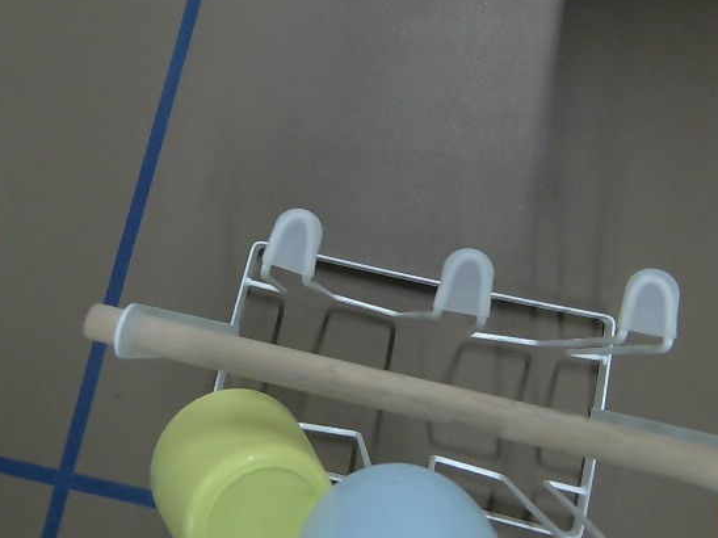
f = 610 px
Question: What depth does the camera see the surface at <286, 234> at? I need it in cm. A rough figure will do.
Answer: 24 centimeters

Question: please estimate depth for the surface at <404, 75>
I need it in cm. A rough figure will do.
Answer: 41 centimeters

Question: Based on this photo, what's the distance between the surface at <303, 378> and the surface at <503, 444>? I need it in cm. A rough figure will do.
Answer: 20 centimeters

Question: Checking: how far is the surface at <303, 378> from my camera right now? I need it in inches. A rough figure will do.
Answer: 8 inches

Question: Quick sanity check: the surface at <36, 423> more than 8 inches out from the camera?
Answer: Yes

